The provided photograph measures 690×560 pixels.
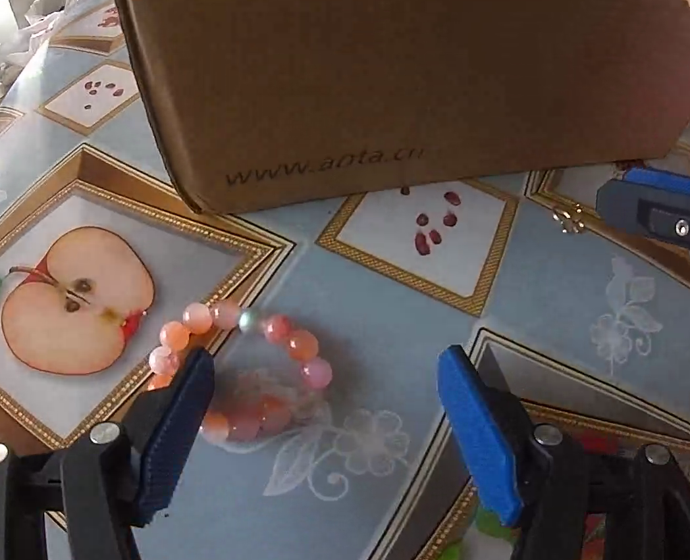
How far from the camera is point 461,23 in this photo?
0.102 metres

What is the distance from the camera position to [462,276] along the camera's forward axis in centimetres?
14.9

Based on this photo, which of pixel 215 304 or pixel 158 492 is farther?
pixel 215 304

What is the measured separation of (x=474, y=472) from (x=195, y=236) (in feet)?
0.416

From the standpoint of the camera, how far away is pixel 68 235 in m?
0.144

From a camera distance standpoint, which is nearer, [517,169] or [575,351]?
[575,351]

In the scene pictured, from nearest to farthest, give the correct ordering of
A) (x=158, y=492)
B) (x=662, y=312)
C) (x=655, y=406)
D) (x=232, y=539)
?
(x=158, y=492) < (x=232, y=539) < (x=655, y=406) < (x=662, y=312)

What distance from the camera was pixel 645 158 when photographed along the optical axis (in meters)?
0.201

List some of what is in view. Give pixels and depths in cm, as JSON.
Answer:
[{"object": "cardboard box", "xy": [405, 62], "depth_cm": 11.2}]

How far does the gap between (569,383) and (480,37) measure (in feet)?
0.405

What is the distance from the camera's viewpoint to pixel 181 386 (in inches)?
3.63

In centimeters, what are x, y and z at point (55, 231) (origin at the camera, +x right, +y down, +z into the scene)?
(-12.7, -1.9, 14.4)

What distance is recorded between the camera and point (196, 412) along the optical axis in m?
0.097

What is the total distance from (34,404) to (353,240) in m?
0.136

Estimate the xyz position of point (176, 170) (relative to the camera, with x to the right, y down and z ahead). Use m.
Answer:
(-0.059, -0.038, 0.129)

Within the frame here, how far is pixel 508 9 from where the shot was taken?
0.325ft

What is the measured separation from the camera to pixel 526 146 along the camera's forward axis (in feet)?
0.539

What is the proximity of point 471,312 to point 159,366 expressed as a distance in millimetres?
108
